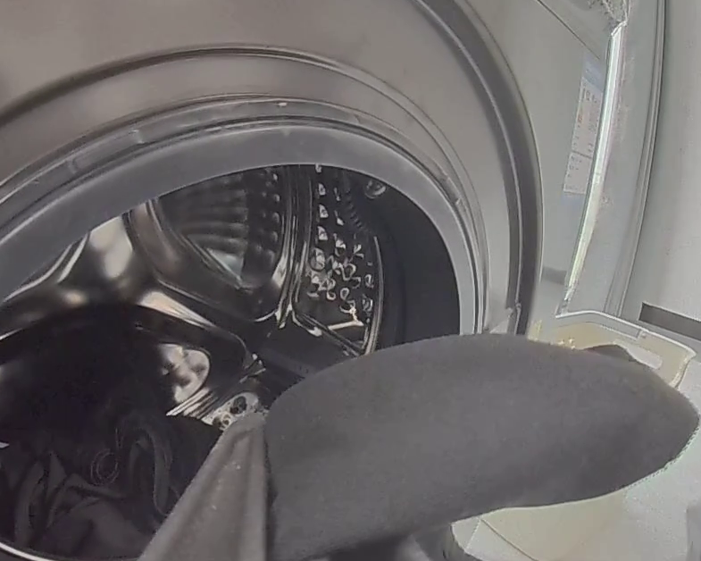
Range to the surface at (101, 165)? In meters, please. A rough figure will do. The camera is 0.11 meters from the surface at (101, 165).
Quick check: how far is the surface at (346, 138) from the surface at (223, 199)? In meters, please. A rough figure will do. I get 0.34 meters.
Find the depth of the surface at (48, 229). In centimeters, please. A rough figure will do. Its depth is about 11 centimeters.
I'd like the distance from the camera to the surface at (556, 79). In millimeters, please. Approximately 277 millimeters.
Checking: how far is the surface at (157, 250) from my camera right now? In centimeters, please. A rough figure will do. The surface at (157, 250) sits about 43 centimeters away.
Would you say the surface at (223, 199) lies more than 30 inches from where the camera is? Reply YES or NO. NO
